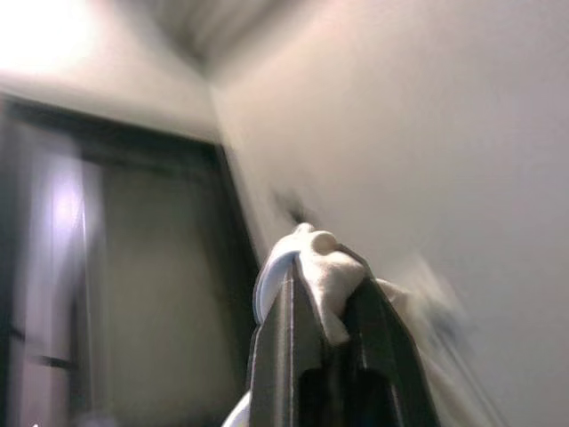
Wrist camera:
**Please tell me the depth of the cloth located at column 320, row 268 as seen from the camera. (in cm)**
Around 8 cm.

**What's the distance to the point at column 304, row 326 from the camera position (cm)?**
About 7 cm from the camera.

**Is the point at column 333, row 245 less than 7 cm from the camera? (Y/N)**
N

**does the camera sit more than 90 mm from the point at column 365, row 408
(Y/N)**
N

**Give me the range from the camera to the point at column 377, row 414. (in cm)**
Roughly 6 cm from the viewpoint.

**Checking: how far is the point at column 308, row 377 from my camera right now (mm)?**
Looks like 65 mm.

